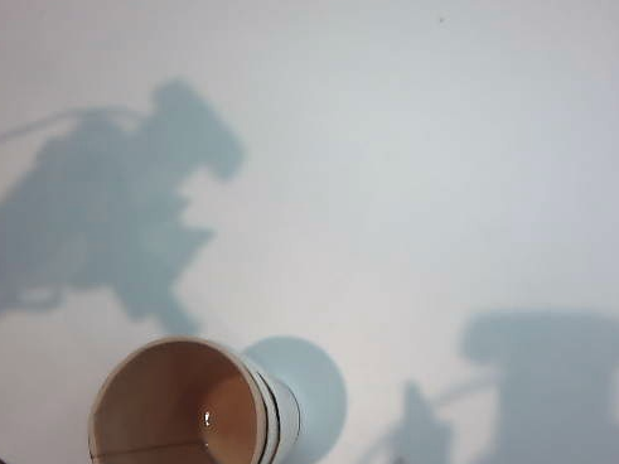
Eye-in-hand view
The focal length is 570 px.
Query: Which object has the greater depth, the point at 581,433 or the point at 467,158? Return JSON.
Result: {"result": "point at 467,158"}
Query: Find the distance between the point at 455,5 and the camera. Give it in inches. Return JSON.
Result: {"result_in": 15.8}
Query: Estimate the true distance between the point at 327,367 and the point at 467,158. Give it in inches. Return JSON.
Result: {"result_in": 6.3}
Query: Can you tell how far the point at 598,278 is from the camera (inches)? Return JSON.
Result: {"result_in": 13.2}
